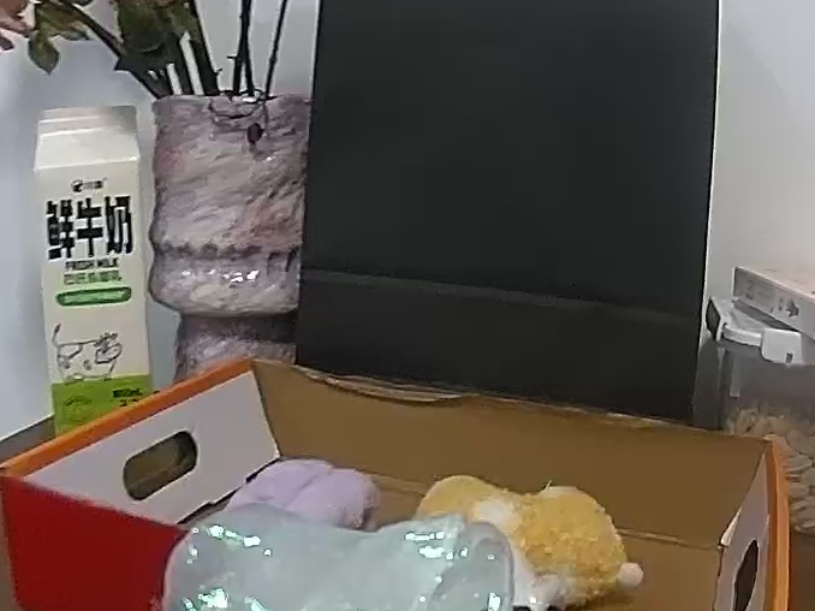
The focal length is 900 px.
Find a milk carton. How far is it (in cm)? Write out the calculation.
Pixel: (90, 219)
Endpoints: (42, 271), (147, 264)
Apparent span = √((147 - 42)² + (271 - 264)²) = 105 px
Physical span ≈ 7.0 cm
Distance from the camera = focal length × physical span / apparent span = 900 × 7.0 / 105 = 60.0 cm
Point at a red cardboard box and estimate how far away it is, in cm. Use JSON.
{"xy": [96, 506], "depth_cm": 34.6}
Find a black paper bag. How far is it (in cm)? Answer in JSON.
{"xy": [511, 148], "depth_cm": 49.4}
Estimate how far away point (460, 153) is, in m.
0.507
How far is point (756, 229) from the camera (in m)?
0.551
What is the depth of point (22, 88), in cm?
73.3
